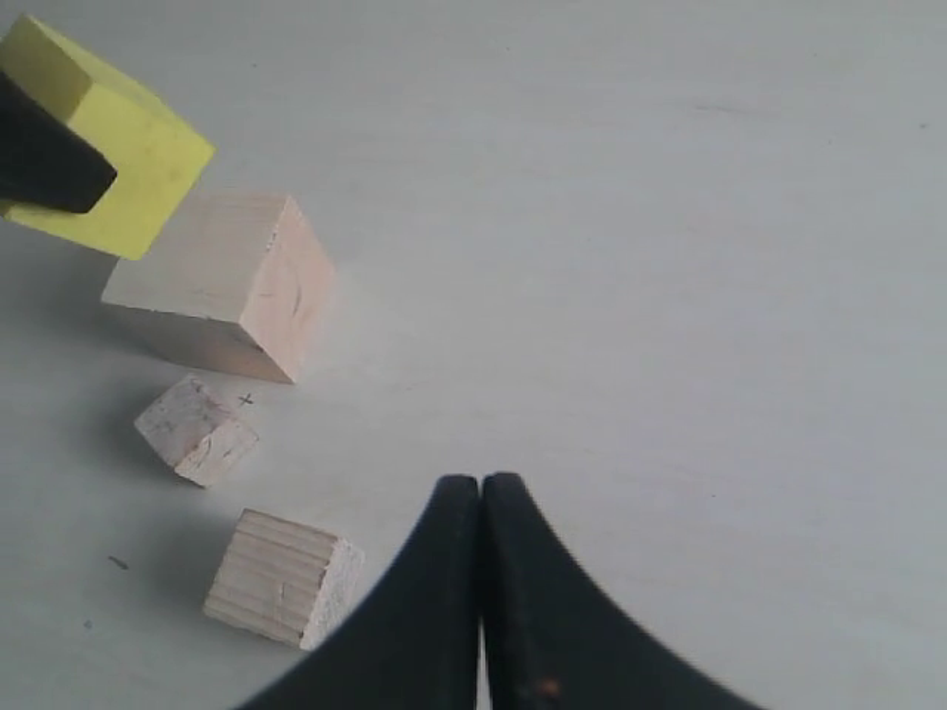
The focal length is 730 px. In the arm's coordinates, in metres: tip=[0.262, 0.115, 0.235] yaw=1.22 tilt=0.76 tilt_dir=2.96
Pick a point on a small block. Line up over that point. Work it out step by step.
Small block: at (287, 576)
Going straight down, the gripper lands at: (541, 597)
Error right in the image ~ -0.112 m
Error up in the image ~ 0.007 m
Image right, in the arm's axes = (cos(yaw), sin(yaw)) = (cos(1.22), sin(1.22)) = (0.344, 0.939)
Image up, in the arm's axes = (-sin(yaw), cos(yaw)) = (-0.939, 0.344)
Move = error right * image right + error up * image up = -0.112 * (0.344, 0.939) + 0.007 * (-0.939, 0.344) = (-0.045, -0.103) m
Target = tip + move = (0.262, 0.115) + (-0.045, -0.103) = (0.217, 0.012) m
Length of the move = sqrt((-0.045)**2 + (-0.103)**2) = 0.112 m
Already lined up (within 0.02 m)? 0.112 >= 0.02, so no
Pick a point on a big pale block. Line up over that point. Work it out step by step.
Big pale block: at (228, 292)
Going straight down, the gripper lands at: (541, 597)
Error right in the image ~ -0.150 m
Error up in the image ~ 0.138 m
Image right, in the arm's axes = (cos(yaw), sin(yaw)) = (cos(1.22), sin(1.22)) = (0.344, 0.939)
Image up, in the arm's axes = (-sin(yaw), cos(yaw)) = (-0.939, 0.344)
Move = error right * image right + error up * image up = -0.150 * (0.344, 0.939) + 0.138 * (-0.939, 0.344) = (-0.181, -0.093) m
Target = tip + move = (0.262, 0.115) + (-0.181, -0.093) = (0.081, 0.022) m
Length of the move = sqrt((-0.181)**2 + (-0.093)**2) = 0.203 m
Already lined up (within 0.02 m)? 0.203 >= 0.02, so no
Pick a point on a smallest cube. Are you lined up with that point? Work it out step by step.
Smallest cube: at (196, 432)
Going straight down, the gripper lands at: (541, 597)
Error right in the image ~ -0.174 m
Error up in the image ~ 0.077 m
Image right, in the arm's axes = (cos(yaw), sin(yaw)) = (cos(1.22), sin(1.22)) = (0.344, 0.939)
Image up, in the arm's axes = (-sin(yaw), cos(yaw)) = (-0.939, 0.344)
Move = error right * image right + error up * image up = -0.174 * (0.344, 0.939) + 0.077 * (-0.939, 0.344) = (-0.132, -0.137) m
Target = tip + move = (0.262, 0.115) + (-0.132, -0.137) = (0.130, -0.022) m
Length of the move = sqrt((-0.132)**2 + (-0.137)**2) = 0.190 m
Lined up (within 0.02 m)? 0.190 >= 0.02, so no
